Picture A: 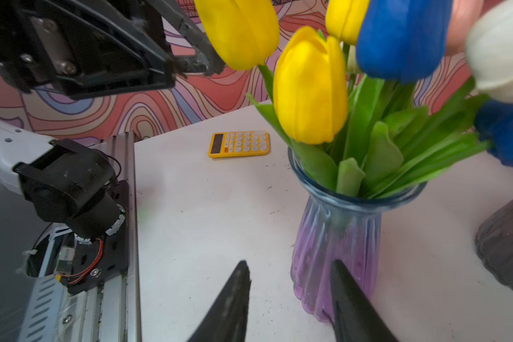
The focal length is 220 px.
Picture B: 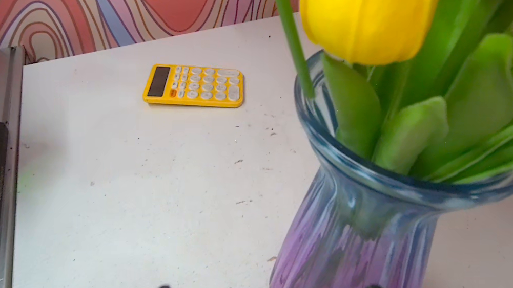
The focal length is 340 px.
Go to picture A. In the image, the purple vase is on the right.
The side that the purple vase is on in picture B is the right.
